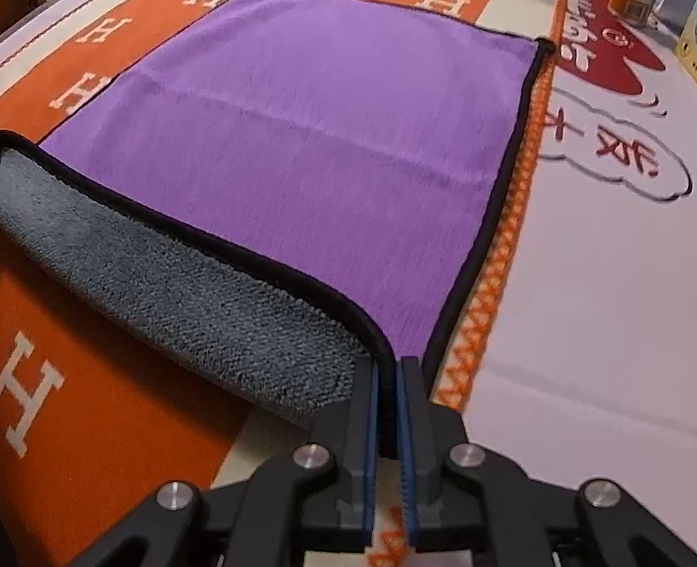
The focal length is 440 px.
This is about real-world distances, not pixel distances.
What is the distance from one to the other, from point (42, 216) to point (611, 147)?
1.114 ft

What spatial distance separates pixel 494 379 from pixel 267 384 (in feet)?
0.312

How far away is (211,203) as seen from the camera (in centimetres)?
21.5

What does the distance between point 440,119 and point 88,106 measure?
0.824ft

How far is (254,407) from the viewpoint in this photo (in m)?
0.169

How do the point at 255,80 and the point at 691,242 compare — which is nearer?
the point at 691,242

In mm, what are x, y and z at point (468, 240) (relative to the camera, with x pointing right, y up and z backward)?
(57, 20, -202)

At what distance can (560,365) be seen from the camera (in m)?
0.176

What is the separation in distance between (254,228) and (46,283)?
0.397ft

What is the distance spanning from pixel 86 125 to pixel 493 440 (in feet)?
1.009

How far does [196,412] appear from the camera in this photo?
16.7 cm

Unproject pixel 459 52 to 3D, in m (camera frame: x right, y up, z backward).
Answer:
(0.080, 0.170, -0.286)

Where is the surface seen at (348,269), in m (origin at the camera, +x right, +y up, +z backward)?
(0.000, 0.006, -0.196)

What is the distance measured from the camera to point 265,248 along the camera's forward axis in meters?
0.201

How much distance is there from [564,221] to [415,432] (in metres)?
0.181

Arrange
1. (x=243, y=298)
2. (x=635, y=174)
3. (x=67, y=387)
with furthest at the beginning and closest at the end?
(x=635, y=174) > (x=67, y=387) > (x=243, y=298)

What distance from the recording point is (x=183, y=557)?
0.178 ft

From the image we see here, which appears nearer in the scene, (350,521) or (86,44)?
(350,521)

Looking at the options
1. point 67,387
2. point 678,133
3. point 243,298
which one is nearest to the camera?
point 243,298

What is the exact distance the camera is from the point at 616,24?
36.7cm

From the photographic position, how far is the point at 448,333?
0.179m

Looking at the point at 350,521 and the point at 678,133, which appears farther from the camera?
the point at 678,133

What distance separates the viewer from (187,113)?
0.253 metres
